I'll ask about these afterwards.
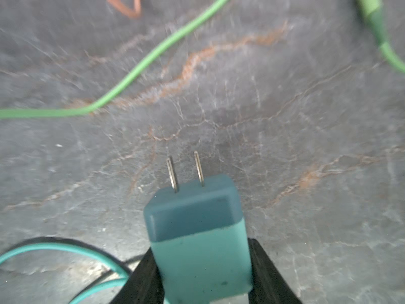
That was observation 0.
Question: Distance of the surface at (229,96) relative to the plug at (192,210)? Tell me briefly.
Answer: 8.3cm or so.

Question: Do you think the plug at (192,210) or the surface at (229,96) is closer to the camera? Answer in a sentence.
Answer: Pretty sure it's the plug at (192,210).

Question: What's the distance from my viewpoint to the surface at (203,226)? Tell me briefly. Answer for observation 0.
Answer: Maybe 6.8cm.

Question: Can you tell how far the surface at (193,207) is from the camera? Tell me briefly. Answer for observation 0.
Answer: 6.8cm from the camera.

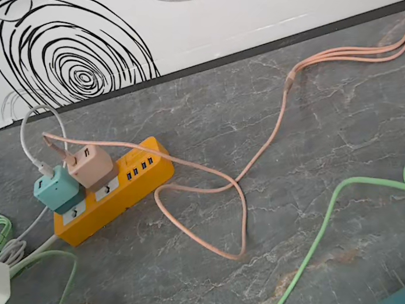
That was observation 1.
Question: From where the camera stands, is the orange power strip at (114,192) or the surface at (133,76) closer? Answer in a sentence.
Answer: That would be the orange power strip at (114,192).

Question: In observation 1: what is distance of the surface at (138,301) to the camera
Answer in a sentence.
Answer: It's roughly 41.5cm from the lens.

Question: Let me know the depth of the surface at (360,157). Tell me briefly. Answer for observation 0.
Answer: 12.2cm, roughly.

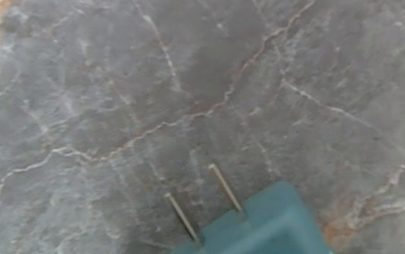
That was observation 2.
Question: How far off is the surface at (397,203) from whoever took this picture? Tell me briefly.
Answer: Maybe 9.4cm.

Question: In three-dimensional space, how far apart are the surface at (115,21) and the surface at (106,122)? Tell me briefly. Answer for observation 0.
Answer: Around 6.7cm.

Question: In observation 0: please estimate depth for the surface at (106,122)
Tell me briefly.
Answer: Somewhere near 11.8cm.

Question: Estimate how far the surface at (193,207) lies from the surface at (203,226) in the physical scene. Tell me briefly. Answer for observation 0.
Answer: About 0.8cm apart.

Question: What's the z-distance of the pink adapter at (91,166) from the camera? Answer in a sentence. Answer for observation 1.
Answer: It's roughly 46.3cm from the lens.

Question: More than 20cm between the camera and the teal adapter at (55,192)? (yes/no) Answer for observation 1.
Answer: Yes.

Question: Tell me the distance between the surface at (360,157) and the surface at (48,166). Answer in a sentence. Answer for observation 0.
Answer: I get 22.0cm.

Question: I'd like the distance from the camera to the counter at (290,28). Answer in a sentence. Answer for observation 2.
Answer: I'd estimate 9.4cm.

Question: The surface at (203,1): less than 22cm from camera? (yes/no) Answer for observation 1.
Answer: No.

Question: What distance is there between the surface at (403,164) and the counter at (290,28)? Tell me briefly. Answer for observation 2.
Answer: Somewhere around 4.8cm.

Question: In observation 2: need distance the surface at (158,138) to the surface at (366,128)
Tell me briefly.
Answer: Around 6.0cm.

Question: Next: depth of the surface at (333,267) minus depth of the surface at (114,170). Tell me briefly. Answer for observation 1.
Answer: -15.0cm.

